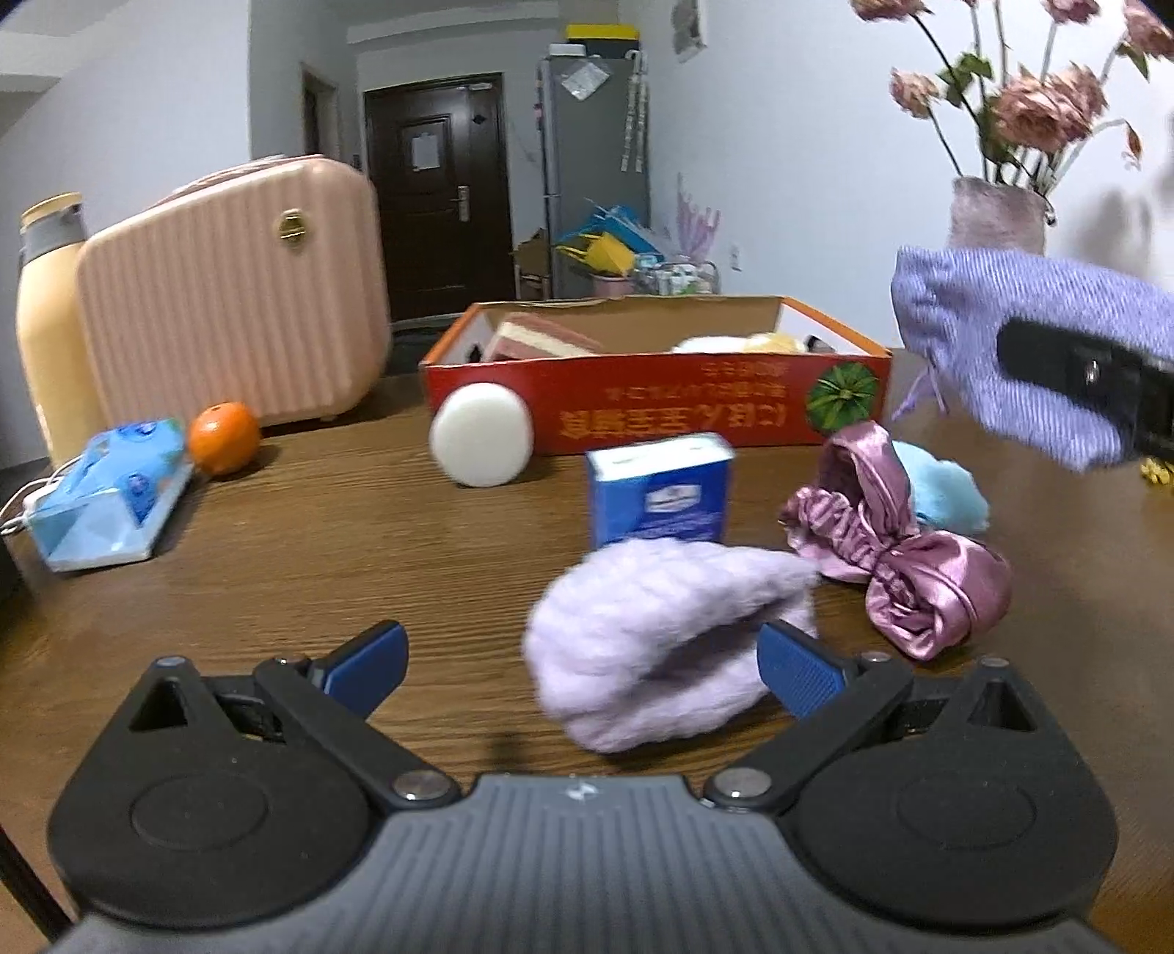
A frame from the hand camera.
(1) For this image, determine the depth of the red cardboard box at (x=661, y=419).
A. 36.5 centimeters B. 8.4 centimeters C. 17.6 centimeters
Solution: A
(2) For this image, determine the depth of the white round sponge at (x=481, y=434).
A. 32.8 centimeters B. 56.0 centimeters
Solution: A
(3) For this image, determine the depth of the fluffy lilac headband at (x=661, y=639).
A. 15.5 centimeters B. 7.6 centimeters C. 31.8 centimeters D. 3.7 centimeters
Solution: A
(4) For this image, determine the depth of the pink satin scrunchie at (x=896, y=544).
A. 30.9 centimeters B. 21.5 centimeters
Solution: B
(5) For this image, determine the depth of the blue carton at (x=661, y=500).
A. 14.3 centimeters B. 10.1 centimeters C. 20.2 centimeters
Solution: C
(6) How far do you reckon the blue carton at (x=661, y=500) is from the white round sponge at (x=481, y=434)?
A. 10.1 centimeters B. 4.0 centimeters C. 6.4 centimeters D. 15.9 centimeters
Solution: D
